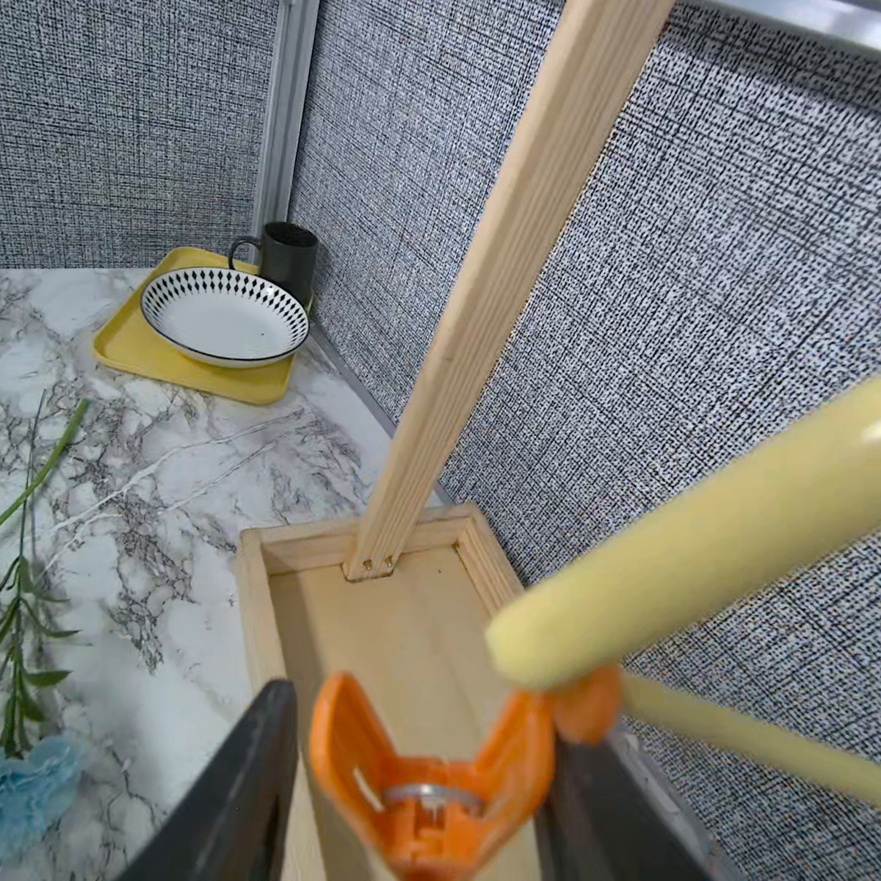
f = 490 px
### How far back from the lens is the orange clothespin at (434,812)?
~82 millimeters

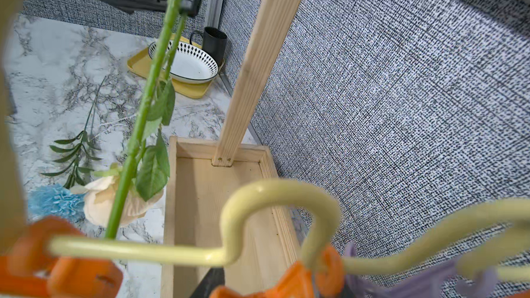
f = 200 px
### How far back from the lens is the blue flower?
~279 millimeters

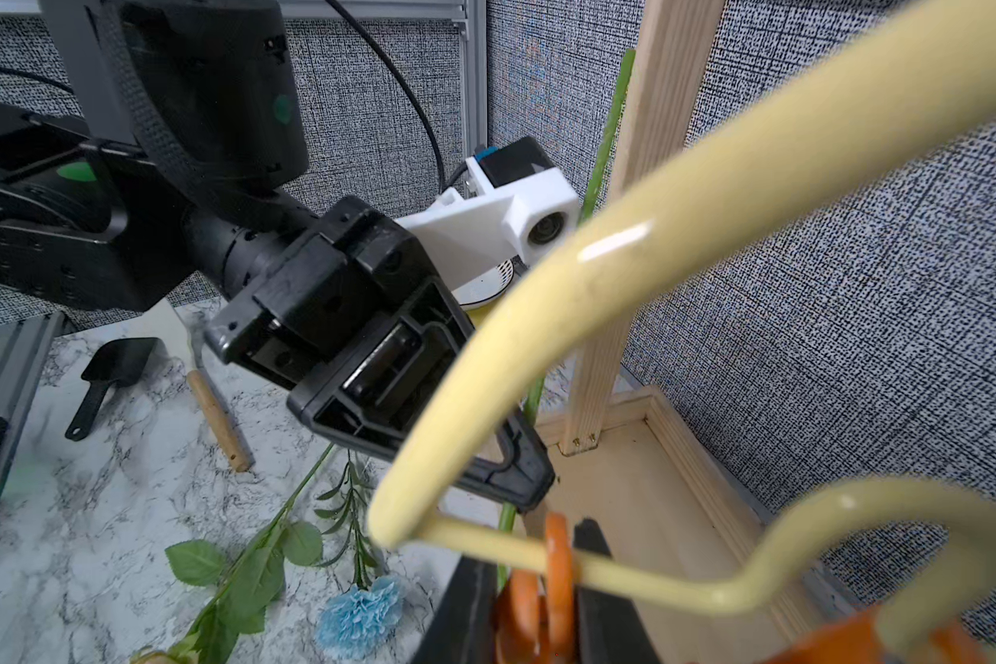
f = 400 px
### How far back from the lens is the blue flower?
~330 millimeters

